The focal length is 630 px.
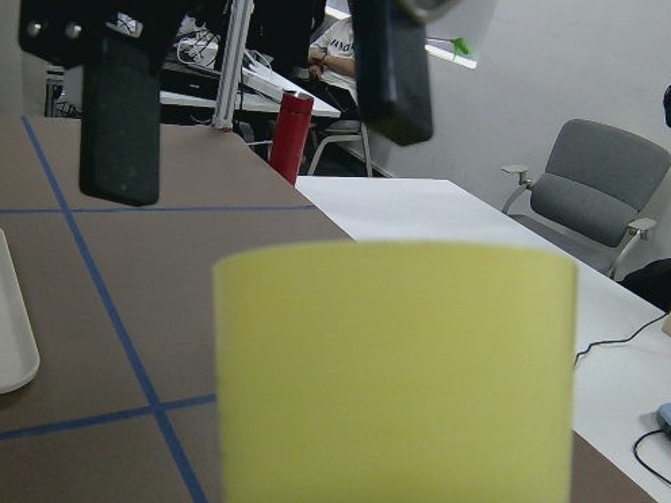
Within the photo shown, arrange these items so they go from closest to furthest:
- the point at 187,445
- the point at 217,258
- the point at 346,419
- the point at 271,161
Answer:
the point at 346,419
the point at 187,445
the point at 217,258
the point at 271,161

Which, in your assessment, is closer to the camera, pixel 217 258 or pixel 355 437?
pixel 355 437

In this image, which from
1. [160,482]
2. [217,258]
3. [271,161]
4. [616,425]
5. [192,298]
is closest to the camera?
[160,482]

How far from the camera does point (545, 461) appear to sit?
120mm

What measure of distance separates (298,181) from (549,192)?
150.9cm

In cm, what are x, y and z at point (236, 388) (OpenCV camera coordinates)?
(-1.9, 2.7, 12.3)

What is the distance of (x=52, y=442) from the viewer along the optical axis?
1.603ft

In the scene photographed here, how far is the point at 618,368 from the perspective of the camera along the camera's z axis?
1.03m

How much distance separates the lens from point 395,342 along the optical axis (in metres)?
0.11

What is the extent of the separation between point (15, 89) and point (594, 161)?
2107 millimetres

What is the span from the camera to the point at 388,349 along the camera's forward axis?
0.356ft

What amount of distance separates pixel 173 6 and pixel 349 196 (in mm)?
1141

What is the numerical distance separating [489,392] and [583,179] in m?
2.67

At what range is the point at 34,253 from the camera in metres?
0.73

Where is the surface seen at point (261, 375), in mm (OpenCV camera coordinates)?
(-14, 23, 117)

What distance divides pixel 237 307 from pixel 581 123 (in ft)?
9.00

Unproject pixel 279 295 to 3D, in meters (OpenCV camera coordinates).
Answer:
(-0.010, 0.008, 0.113)

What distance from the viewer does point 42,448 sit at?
0.48 metres

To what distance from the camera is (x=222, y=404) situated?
130 mm

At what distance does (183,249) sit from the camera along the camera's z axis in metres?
0.82

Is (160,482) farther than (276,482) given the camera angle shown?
Yes

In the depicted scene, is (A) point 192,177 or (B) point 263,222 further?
(A) point 192,177

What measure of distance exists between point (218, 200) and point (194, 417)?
500mm
